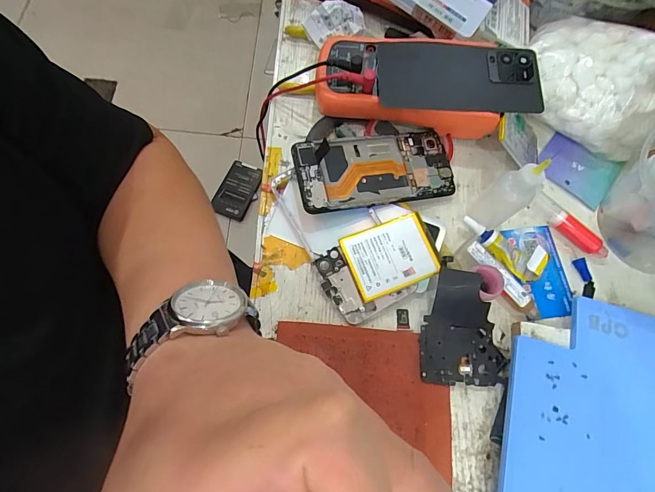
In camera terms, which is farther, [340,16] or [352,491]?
[340,16]

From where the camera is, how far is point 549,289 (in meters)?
0.37

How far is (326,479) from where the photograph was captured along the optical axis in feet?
0.31

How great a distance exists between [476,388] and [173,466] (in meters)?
0.28

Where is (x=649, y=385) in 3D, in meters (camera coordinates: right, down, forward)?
(0.268, 0.116, 0.321)

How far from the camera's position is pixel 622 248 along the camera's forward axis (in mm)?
375

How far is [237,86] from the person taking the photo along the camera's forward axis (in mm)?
1435

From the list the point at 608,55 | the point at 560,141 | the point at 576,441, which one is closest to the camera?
the point at 576,441

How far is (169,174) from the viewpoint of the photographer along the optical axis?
31.1 centimetres

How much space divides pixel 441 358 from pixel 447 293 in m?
0.06

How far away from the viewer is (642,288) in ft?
1.25

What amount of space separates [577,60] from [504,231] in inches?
7.21

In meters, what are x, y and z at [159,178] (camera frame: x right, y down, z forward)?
(-0.132, -0.053, 0.303)

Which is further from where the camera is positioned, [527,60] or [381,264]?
[527,60]

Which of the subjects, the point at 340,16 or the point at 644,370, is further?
the point at 340,16

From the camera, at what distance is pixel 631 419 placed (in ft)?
1.02

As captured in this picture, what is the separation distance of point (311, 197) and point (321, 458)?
0.27 meters

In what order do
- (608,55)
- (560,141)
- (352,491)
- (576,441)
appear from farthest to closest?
1. (560,141)
2. (608,55)
3. (576,441)
4. (352,491)

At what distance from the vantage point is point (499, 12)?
0.42 m

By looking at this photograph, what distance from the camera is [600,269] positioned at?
0.38m

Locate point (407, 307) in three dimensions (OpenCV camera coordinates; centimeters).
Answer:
(7.2, 5.5, 34.8)

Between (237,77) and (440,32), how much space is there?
4.025ft

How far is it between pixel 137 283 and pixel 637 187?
414 mm
